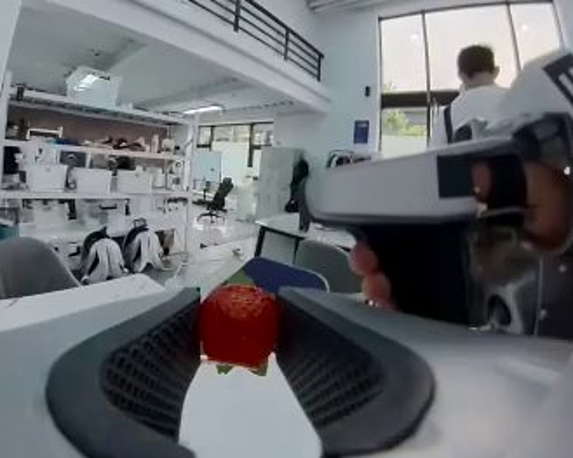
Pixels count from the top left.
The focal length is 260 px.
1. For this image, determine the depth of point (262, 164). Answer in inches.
approximately 222 in
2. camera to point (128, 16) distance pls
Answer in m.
approximately 1.59 m
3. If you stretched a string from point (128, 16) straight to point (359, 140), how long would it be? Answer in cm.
approximately 437 cm
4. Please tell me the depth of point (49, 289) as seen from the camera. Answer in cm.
approximately 74 cm
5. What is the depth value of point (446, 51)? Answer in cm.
approximately 392 cm
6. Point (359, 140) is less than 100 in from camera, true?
no
